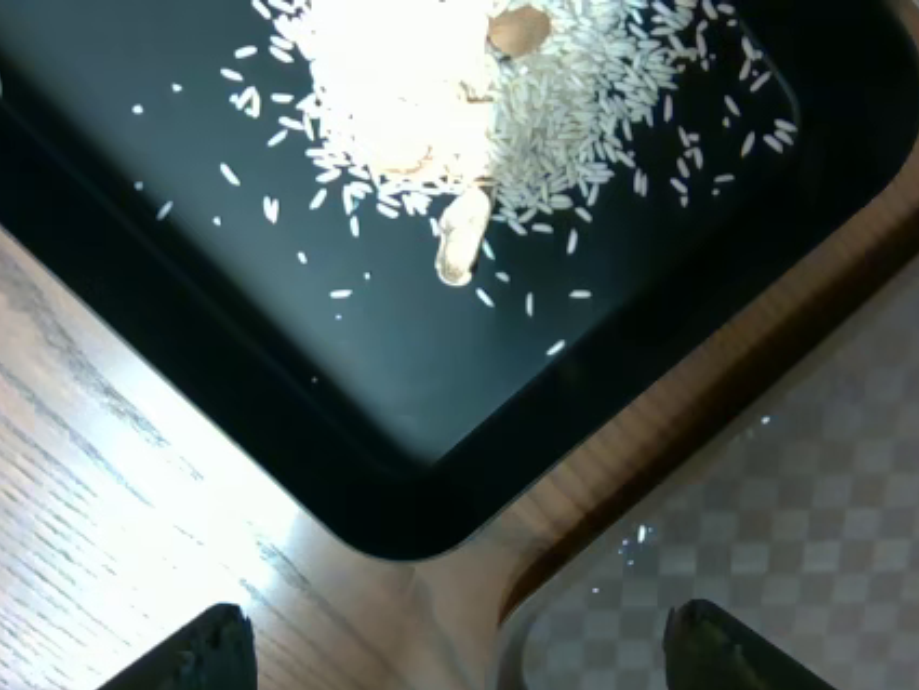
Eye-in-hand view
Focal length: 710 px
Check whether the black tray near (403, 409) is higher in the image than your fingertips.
Yes.
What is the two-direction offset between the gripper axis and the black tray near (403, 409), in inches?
Move the gripper 0.6 inches left and 1.2 inches down.
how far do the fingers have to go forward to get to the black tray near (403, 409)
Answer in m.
Looks like 0.126 meters.
